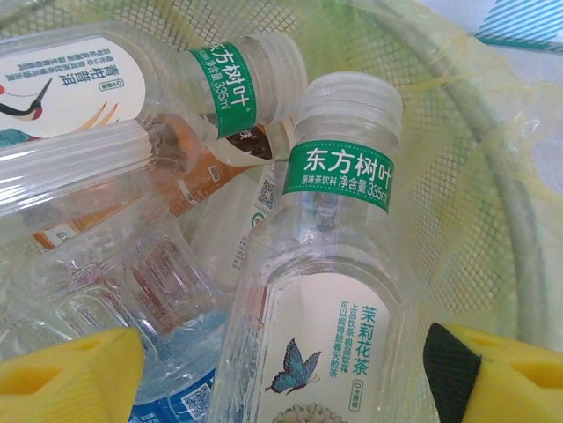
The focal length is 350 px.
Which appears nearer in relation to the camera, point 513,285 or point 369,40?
point 513,285

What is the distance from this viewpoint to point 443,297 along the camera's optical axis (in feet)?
0.479

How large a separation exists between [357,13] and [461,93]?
5.1 centimetres

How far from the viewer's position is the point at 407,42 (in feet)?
0.415

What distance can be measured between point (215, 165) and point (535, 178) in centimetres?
13.8

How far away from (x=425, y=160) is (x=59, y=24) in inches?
6.87

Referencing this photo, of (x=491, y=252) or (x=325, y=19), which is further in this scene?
(x=325, y=19)

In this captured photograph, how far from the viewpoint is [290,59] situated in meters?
0.151

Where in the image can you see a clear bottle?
(339, 264)

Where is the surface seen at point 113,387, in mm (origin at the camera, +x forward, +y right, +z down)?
(78, -37, 40)

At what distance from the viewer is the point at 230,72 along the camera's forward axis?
0.140m

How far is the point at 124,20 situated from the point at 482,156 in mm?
166

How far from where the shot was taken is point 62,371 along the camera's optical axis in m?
0.067

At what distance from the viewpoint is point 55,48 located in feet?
0.381

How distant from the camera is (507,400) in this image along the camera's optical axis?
61 mm

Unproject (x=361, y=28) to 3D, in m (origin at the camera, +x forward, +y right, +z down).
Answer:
(0.137, 0.034, -0.074)

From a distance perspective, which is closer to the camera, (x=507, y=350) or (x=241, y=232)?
(x=507, y=350)

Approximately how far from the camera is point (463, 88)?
0.383 feet
